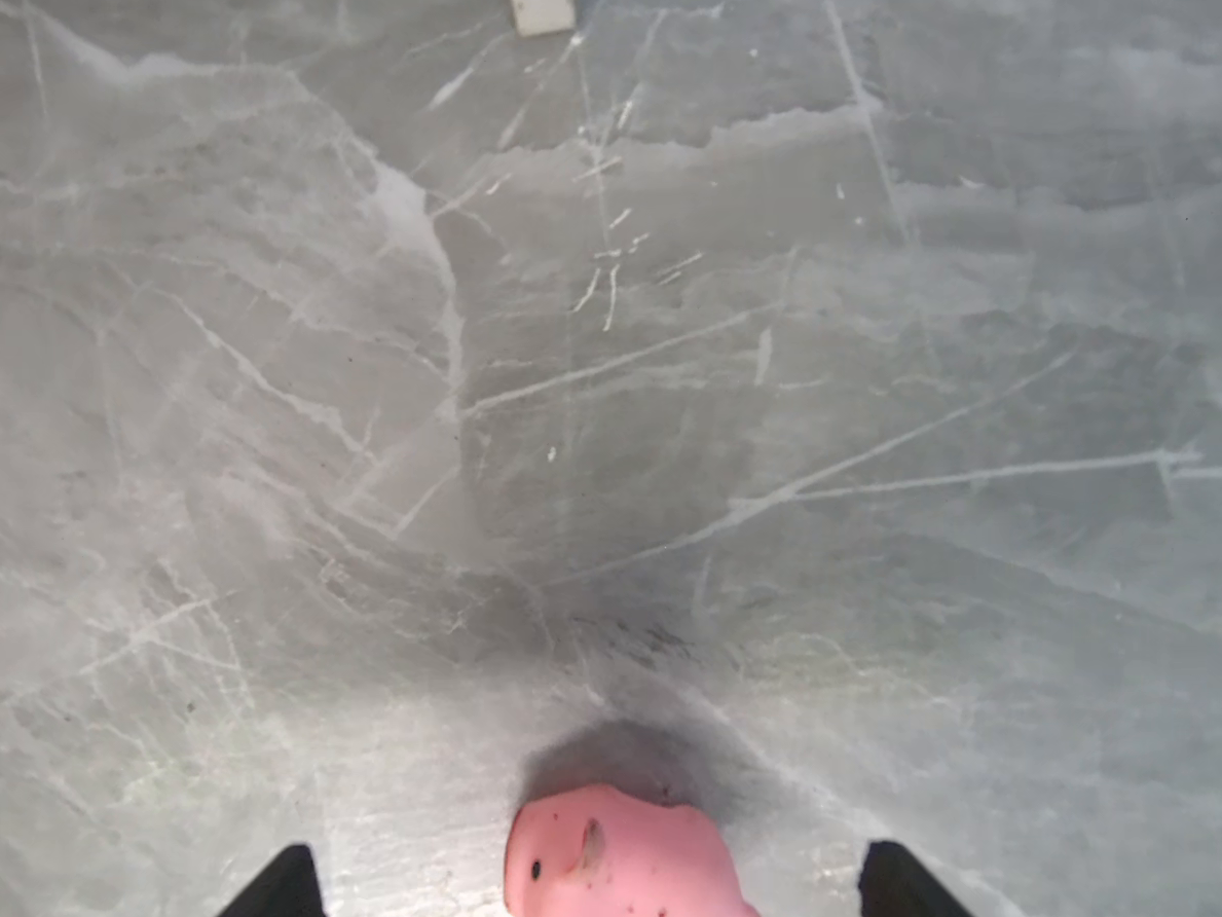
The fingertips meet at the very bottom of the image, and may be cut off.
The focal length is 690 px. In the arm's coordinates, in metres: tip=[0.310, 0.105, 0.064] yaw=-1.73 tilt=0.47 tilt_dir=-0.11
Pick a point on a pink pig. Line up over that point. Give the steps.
Pink pig: at (625, 899)
Going straight down, the gripper lands at: (604, 741)
Error right in the picture ≈ 0.005 m
Error up in the picture ≈ -0.017 m
Picture right, in the arm's axes = (cos(yaw), sin(yaw)) = (cos(-1.73), sin(-1.73)) = (-0.159, -0.987)
Picture up, in the arm's axes = (-sin(yaw), cos(yaw)) = (0.987, -0.159)
Move = error right * picture right + error up * picture up = 0.005 * (-0.159, -0.987) + (-0.017) * (0.987, -0.159) = (-0.018, -0.002) m
Goal = tip + move = (0.310, 0.105) + (-0.018, -0.002) = (0.292, 0.103) m
Distance to move = sqrt((-0.018)^2 + (-0.002)^2) = 0.018 m
Lined up to begin with (within 0.02 m)? 0.018 < 0.02, so yes
